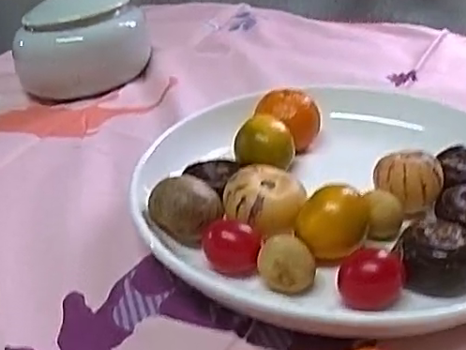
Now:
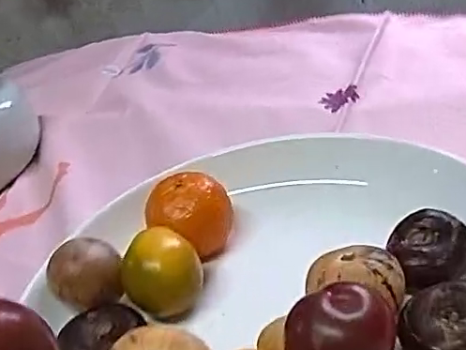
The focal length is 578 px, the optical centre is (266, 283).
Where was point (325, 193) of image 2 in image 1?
[388, 129]
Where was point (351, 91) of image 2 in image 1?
[411, 75]
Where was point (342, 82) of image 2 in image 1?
[405, 68]
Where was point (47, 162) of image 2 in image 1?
[155, 76]
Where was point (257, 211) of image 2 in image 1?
[334, 134]
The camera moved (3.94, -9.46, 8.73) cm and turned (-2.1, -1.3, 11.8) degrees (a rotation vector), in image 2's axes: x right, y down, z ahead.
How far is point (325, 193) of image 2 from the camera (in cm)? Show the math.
Same point in image 1: (388, 129)
Lens distortion: too large to triangulate
Depth: about 30.9 cm
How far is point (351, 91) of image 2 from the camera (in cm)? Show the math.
Same point in image 1: (411, 75)
Lens distortion: too large to triangulate
Depth: about 38.8 cm
